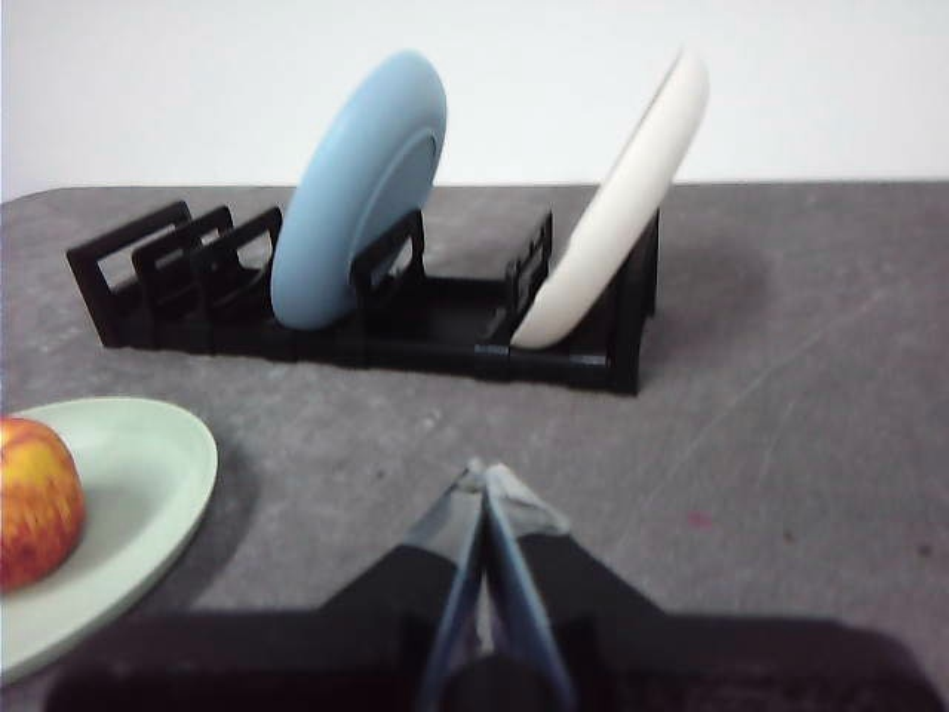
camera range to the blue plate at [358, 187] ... 0.372m
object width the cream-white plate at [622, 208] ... 0.031m
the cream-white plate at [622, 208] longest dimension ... 0.171m
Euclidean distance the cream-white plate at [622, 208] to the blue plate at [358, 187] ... 0.147m
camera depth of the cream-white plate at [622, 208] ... 0.324m
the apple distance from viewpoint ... 0.283m
